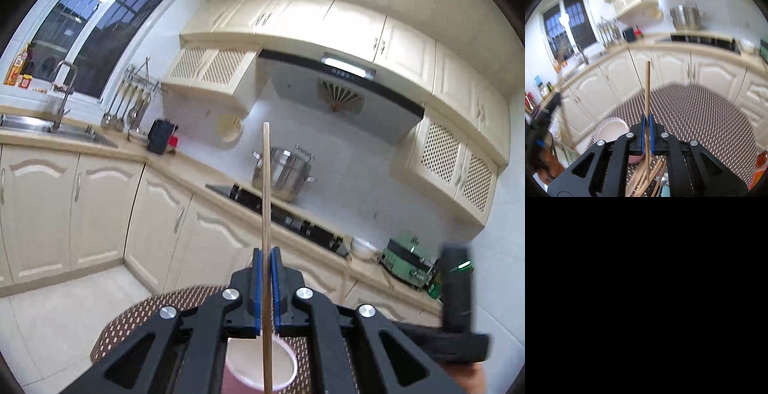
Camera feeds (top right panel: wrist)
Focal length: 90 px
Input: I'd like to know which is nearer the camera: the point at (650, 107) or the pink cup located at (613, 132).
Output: pink cup located at (613, 132)
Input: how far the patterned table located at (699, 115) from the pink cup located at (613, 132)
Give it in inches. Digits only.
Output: 9.4
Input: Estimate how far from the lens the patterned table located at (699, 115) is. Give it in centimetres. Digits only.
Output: 24.5
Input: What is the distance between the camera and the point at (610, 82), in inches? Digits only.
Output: 41.8
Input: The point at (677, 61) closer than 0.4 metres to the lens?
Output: No.
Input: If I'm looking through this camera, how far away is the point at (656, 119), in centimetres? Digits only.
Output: 28.2
